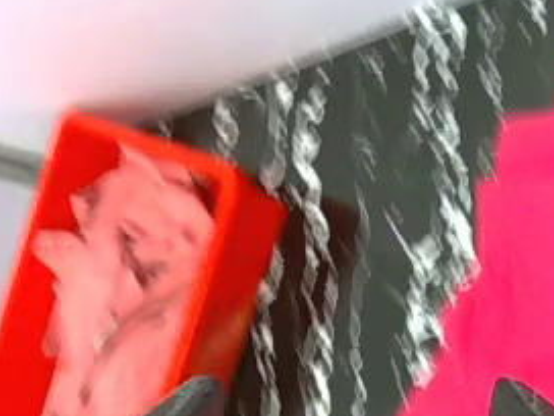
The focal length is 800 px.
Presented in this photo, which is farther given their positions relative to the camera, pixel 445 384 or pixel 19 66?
pixel 19 66

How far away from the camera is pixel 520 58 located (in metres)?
0.547

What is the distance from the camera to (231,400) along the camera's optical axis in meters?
0.677

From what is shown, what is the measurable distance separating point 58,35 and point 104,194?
0.187m

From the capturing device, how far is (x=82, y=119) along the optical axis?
0.784 m

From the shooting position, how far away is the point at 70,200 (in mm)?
835

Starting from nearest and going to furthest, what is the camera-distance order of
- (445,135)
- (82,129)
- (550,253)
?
(550,253)
(445,135)
(82,129)

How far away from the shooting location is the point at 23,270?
0.828 meters

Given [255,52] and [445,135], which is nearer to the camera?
[445,135]

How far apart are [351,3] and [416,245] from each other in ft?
0.633

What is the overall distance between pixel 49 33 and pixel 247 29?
0.160m

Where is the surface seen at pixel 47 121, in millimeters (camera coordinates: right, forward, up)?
(-237, 876, 88)

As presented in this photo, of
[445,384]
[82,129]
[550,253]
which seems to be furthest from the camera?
[82,129]

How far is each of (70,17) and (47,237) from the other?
9.96 inches

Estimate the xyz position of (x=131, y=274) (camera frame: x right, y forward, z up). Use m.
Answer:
(-0.130, 0.735, -0.061)

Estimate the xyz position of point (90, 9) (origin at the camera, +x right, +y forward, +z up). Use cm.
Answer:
(-14.0, 64.5, 15.0)

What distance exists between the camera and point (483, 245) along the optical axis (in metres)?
0.526

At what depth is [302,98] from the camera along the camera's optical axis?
27.45 inches

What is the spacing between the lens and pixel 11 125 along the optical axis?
886 mm

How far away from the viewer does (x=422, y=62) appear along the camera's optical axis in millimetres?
609

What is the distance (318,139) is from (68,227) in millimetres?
309

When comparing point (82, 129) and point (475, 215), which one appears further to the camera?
point (82, 129)

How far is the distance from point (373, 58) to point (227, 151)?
0.176 m
